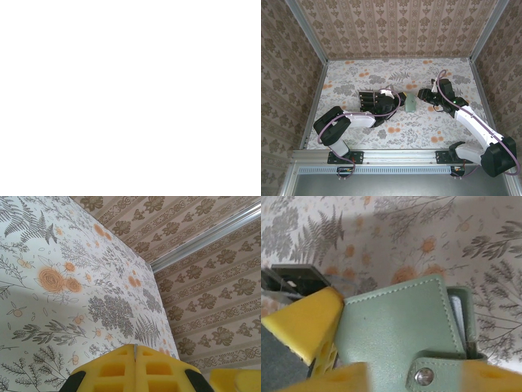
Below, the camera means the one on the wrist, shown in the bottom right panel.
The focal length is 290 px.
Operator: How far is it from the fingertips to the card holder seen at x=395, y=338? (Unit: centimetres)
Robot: 7.0
